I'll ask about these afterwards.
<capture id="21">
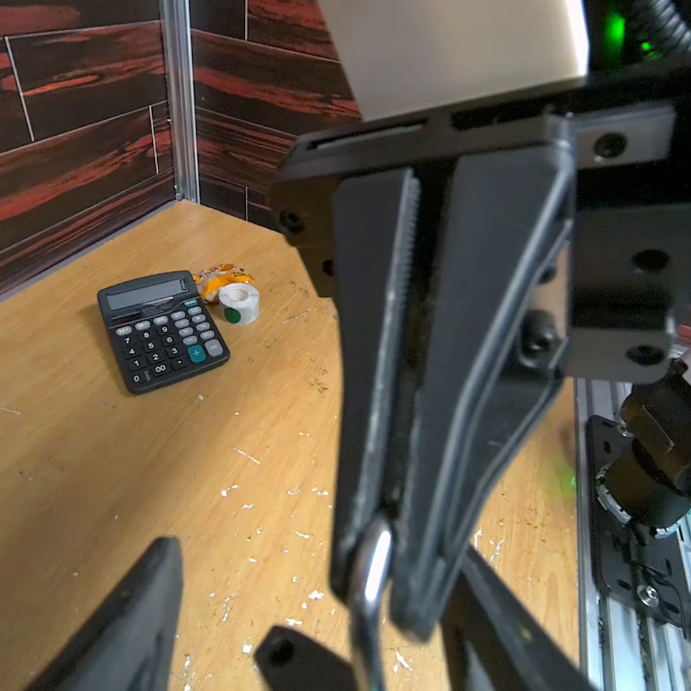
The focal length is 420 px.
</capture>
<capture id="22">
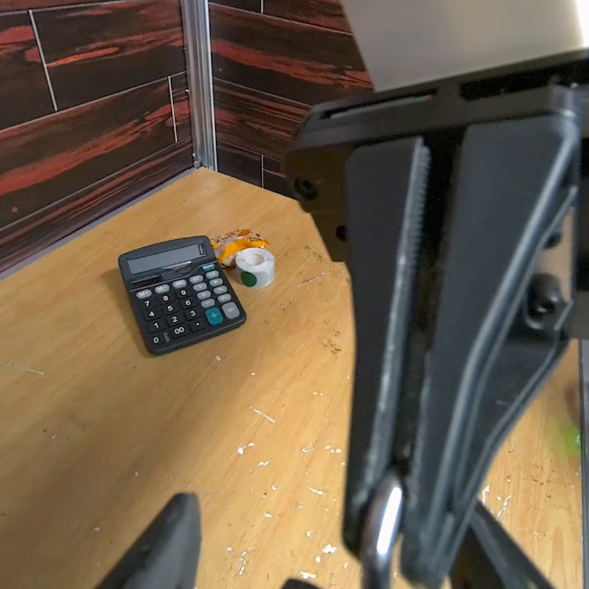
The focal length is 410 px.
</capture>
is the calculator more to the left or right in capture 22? Left
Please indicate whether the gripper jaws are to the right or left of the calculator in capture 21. Right
